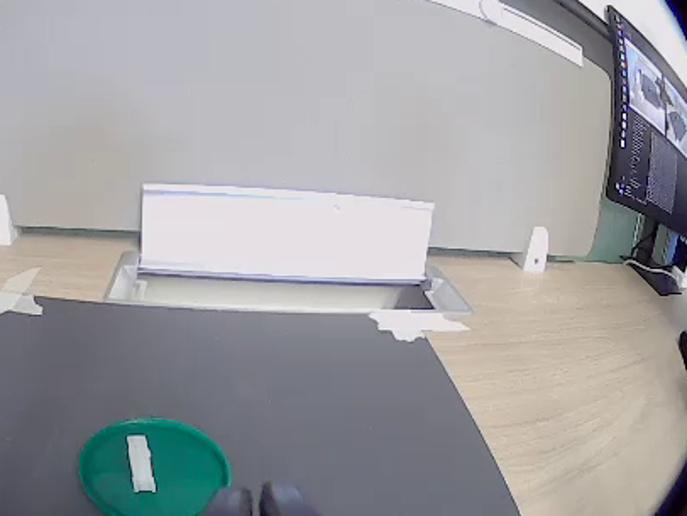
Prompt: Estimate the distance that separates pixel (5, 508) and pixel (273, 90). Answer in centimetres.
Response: 44.5

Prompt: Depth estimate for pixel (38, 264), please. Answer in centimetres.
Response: 40.5

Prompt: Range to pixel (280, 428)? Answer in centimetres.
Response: 28.2

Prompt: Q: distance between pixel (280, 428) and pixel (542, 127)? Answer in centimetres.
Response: 48.6

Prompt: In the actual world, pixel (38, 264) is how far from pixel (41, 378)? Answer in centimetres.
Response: 19.2

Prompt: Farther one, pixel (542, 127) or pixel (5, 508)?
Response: pixel (542, 127)

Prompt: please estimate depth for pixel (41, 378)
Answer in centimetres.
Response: 26.3

